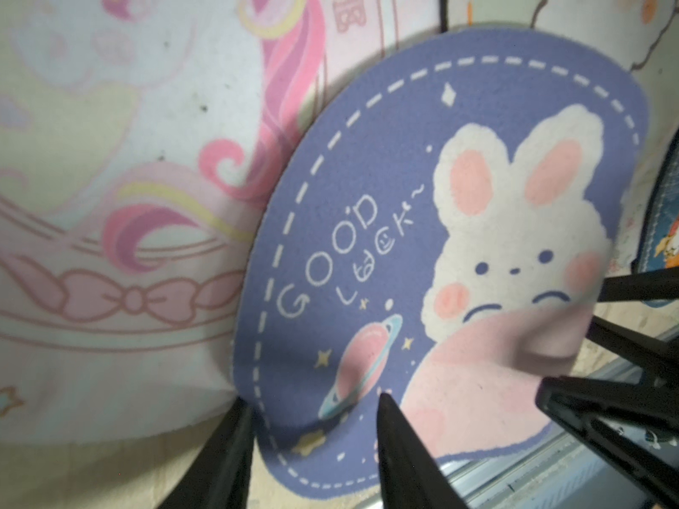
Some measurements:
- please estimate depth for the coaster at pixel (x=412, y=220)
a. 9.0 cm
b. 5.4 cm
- a
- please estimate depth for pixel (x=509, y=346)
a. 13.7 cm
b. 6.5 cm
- a
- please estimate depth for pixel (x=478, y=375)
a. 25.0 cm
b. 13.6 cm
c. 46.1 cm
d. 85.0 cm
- b
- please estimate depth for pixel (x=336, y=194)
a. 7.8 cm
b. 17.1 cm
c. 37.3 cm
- a
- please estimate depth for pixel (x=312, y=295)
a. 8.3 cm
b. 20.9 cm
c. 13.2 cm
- a
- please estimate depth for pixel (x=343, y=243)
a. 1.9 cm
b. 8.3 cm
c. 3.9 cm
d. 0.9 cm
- b
